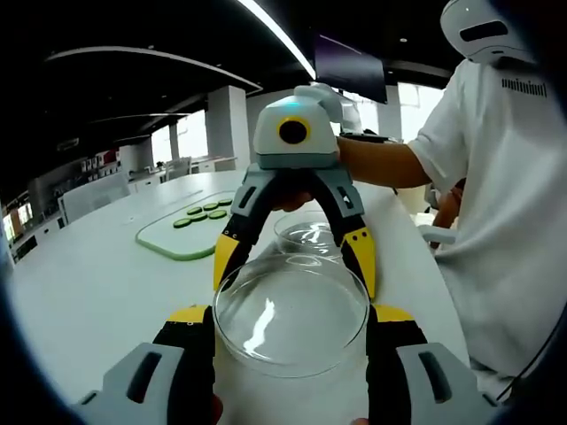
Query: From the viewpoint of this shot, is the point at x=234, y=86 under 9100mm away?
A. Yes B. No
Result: A
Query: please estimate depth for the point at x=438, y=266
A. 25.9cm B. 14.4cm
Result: B
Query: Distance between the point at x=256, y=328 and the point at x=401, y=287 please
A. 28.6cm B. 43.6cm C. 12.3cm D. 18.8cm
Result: C
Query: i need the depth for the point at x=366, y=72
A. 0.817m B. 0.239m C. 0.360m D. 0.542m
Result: A
